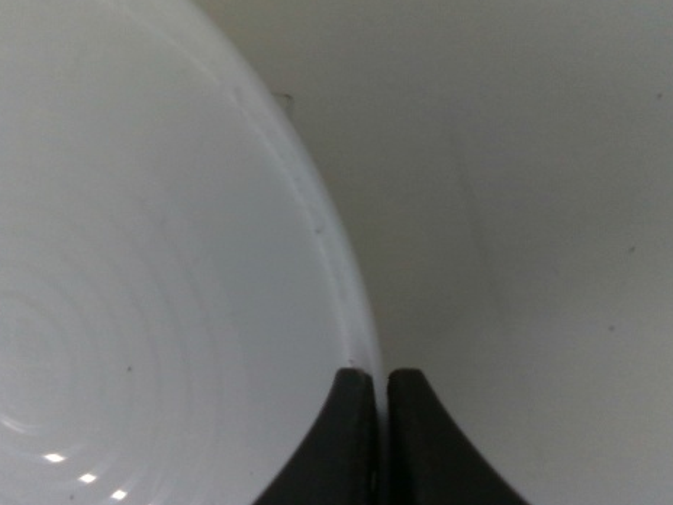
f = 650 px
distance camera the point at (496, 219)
The depth is 13.1cm.

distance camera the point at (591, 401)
The depth is 13.2cm.

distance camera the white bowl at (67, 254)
The depth is 13.7cm.

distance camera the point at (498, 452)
The depth is 13.8cm.

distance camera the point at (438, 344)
The depth is 13.8cm.

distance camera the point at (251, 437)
The depth is 13.7cm.

